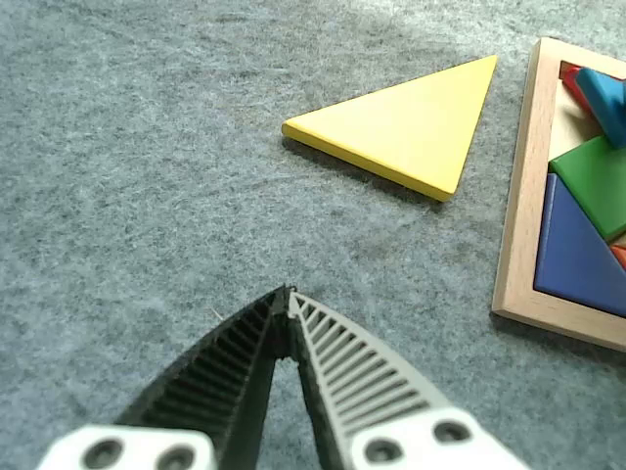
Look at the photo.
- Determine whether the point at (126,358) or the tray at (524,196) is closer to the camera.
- The point at (126,358).
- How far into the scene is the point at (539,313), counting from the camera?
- 15.2 centimetres.
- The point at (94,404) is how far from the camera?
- 13.7 centimetres.
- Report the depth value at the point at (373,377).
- 9.3 centimetres.
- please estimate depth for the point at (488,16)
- 19.8 centimetres.
